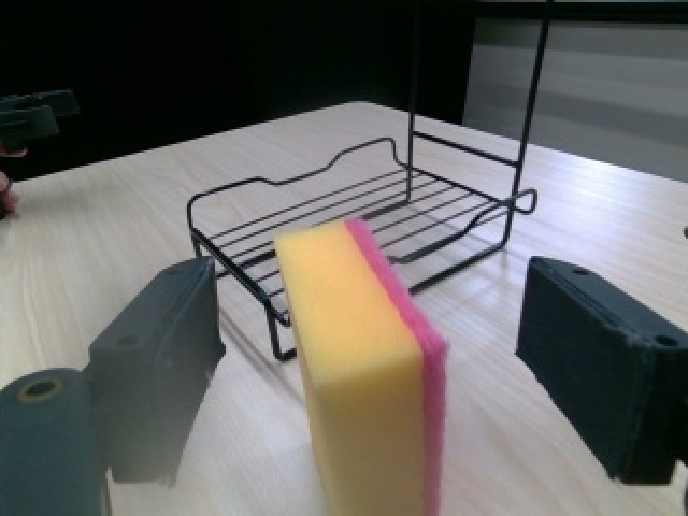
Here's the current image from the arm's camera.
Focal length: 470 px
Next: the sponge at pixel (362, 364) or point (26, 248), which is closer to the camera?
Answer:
The sponge at pixel (362, 364)
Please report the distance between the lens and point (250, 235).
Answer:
38.2 centimeters
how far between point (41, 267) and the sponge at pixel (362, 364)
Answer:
35.4 centimeters
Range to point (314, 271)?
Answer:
13.5 centimeters
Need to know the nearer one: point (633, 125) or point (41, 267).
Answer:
Point (41, 267)
